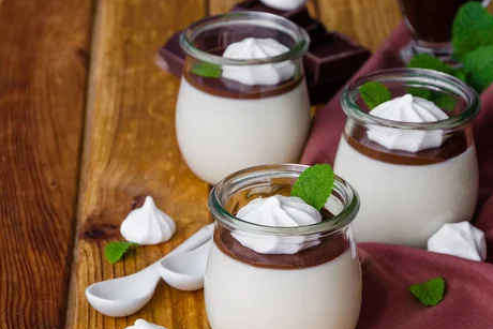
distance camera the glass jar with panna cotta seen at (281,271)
634 mm.

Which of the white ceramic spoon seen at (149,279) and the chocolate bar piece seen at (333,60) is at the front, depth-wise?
The white ceramic spoon.

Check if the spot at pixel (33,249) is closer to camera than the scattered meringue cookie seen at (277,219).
No.

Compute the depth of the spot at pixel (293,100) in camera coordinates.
778 mm.

